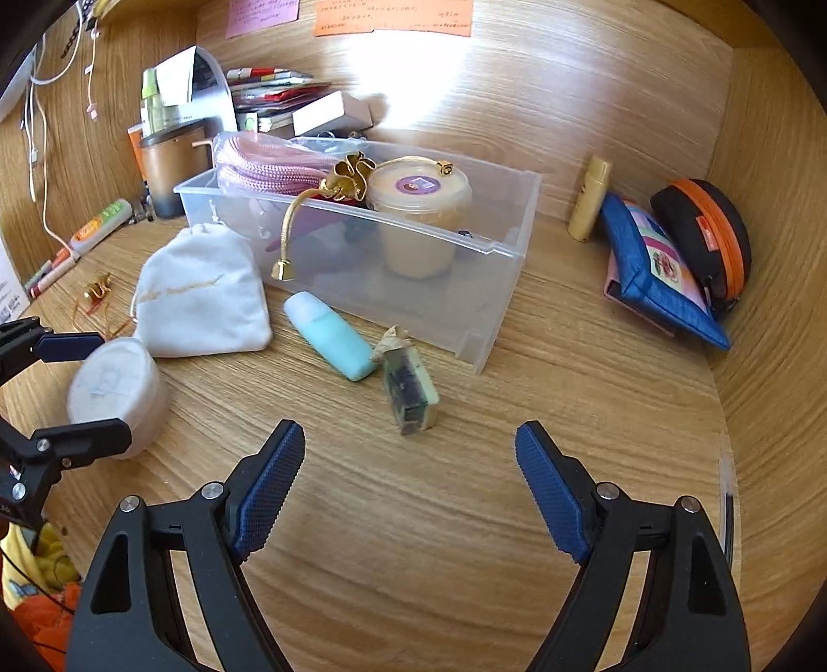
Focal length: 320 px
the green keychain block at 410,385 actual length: 0.041 meters
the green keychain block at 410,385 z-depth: 0.143 meters
